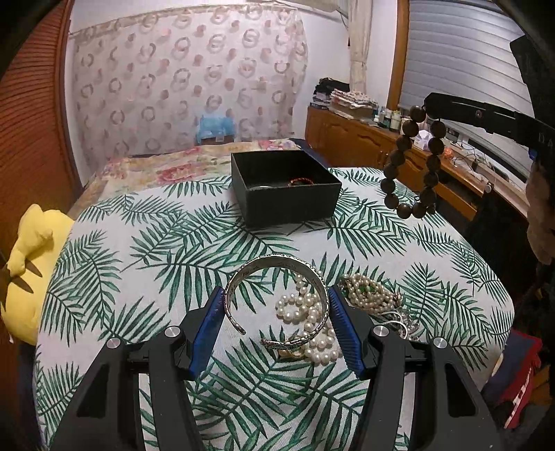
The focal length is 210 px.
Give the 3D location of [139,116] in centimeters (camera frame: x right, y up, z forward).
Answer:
(-126.2, 110.1, 142.3)

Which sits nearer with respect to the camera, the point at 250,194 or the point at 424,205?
the point at 424,205

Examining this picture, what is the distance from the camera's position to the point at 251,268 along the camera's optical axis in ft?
0.443

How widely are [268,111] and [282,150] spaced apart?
190.6 centimetres

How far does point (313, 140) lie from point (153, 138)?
164.7 centimetres

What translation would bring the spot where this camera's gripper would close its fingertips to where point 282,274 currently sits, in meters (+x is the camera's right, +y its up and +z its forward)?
(0.005, -0.006, 0.091)

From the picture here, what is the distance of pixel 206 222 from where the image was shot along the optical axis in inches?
10.83

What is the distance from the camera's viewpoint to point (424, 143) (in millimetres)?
1057

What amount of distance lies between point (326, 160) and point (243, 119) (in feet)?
3.052

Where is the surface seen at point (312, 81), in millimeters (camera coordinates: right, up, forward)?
(375, 1653, 1827)

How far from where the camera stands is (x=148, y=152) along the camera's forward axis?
5.538ft

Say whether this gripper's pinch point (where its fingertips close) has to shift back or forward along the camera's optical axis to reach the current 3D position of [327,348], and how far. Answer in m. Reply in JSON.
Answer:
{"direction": "forward", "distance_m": 0.033}

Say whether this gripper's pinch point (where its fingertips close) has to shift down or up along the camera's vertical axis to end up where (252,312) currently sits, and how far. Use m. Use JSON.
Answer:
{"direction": "down", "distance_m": 0.035}

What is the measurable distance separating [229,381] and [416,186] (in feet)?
4.696

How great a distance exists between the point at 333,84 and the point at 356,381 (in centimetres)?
231.8

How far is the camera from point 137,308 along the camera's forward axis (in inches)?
6.65

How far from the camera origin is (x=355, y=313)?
0.090 m

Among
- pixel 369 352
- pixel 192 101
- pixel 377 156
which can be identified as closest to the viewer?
pixel 369 352

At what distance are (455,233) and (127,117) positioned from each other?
2.300m

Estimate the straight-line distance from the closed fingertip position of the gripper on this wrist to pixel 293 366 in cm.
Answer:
7.5

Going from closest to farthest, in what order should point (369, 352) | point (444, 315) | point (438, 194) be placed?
point (369, 352) → point (444, 315) → point (438, 194)

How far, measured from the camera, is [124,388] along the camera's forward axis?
4.1 centimetres

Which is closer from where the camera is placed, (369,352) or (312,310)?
(369,352)

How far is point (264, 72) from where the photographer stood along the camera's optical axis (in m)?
1.608

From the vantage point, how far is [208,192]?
1.091 ft

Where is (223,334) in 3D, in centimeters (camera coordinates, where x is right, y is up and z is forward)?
(-4.6, -8.5, 16.6)

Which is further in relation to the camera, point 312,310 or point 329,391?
point 312,310
